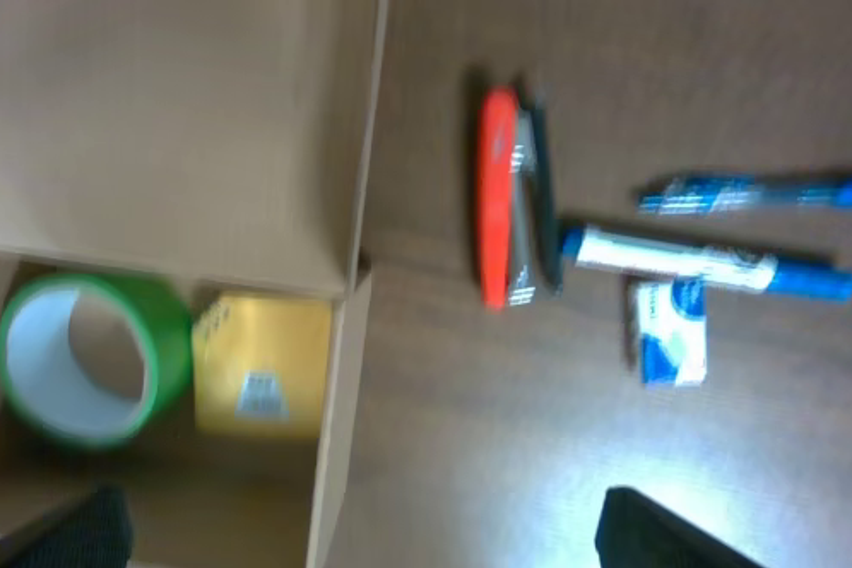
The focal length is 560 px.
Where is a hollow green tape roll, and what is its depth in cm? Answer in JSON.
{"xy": [91, 418], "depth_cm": 30.7}
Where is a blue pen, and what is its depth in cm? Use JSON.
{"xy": [741, 271], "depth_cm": 27.1}
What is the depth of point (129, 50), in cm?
20.3
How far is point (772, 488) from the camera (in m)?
0.303
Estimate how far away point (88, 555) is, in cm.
8.1
